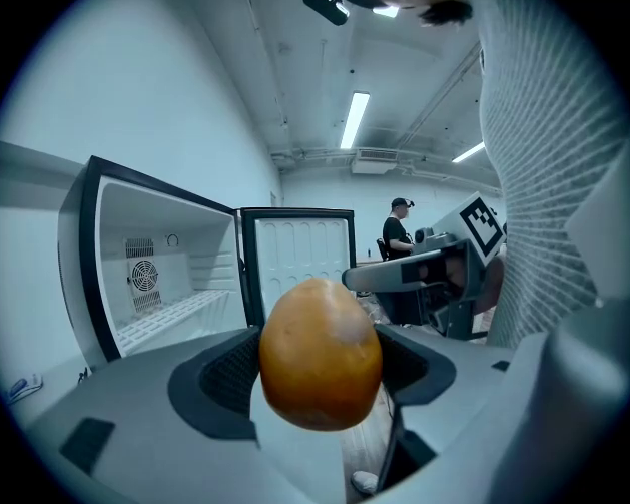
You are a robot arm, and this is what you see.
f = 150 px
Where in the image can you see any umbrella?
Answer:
I'd need a view that shows the umbrella, and this one doesn't.
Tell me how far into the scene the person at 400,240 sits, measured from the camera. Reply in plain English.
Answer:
Maybe 168 cm.
